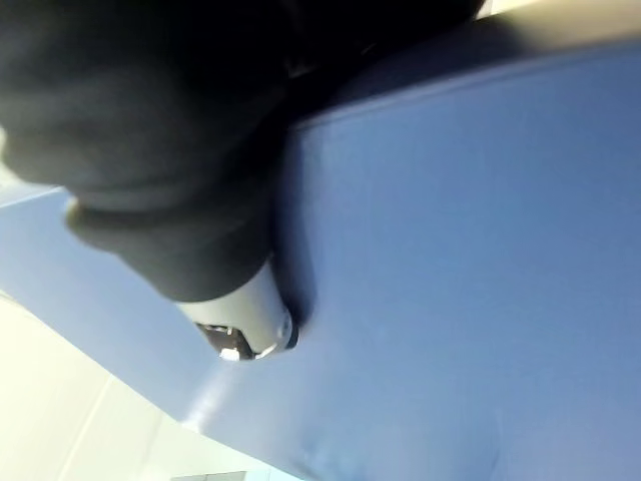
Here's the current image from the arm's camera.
The estimated depth of pixel 432,433 from the camera is 11.6 centimetres.
Of pixel 377,369 and pixel 572,218, the more remote from the camera is pixel 377,369.
In the real scene, pixel 188,230 and pixel 377,369 are separated by 7.6 centimetres, point to point.
